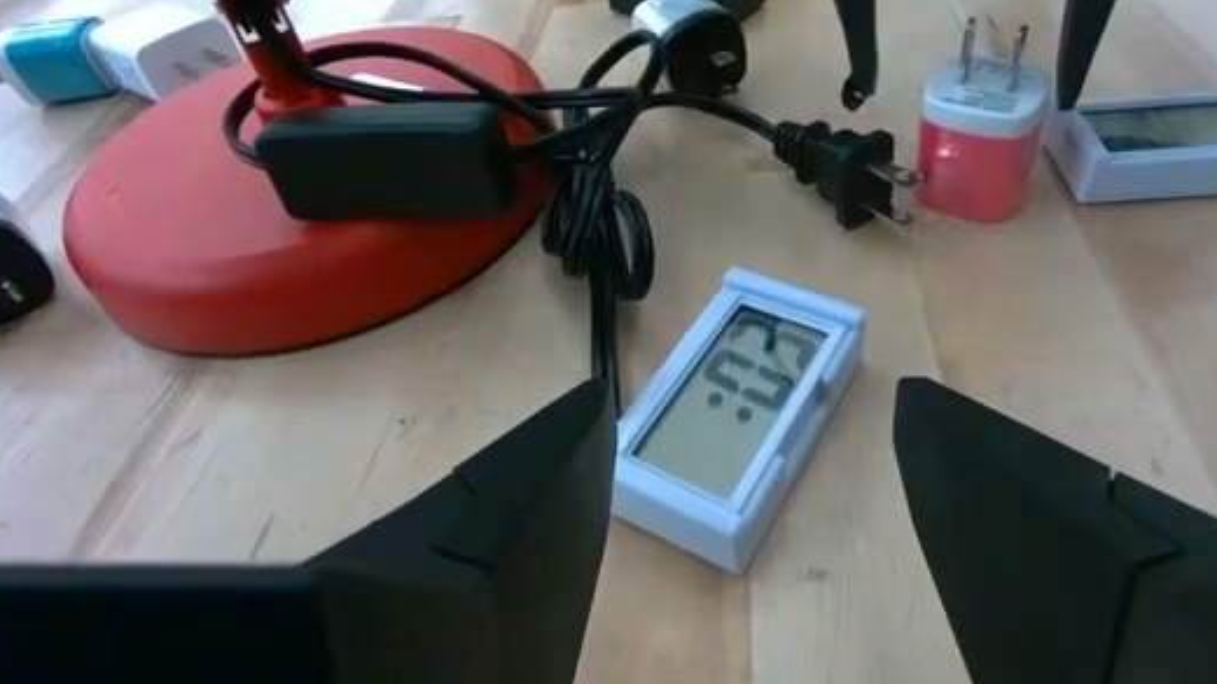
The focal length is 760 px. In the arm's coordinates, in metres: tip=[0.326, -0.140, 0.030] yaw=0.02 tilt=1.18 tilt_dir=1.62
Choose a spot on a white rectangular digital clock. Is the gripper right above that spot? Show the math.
White rectangular digital clock: pixel (739, 407)
Going straight down, the gripper lands at: (764, 546)
Gap right in the picture ≈ -0.002 m
Gap up in the picture ≈ 0.027 m
Picture right, in the arm's axes = (cos(yaw), sin(yaw)) = (cos(0.02), sin(0.02)) = (1.000, 0.020)
Picture up, in the arm's axes = (-sin(yaw), cos(yaw)) = (-0.020, 1.000)
Move = gap right × picture right + gap up × picture up = -0.002 × (1.000, 0.020) + 0.027 × (-0.020, 1.000) = (-0.003, 0.027) m
New position = tip + move = (0.326, -0.140) + (-0.003, 0.027) = (0.323, -0.113) m
Length of the move = √((-0.003)² + 0.027²) = 0.027 m
Lined up (within 0.02 m)? 0.027 ≥ 0.02, so no
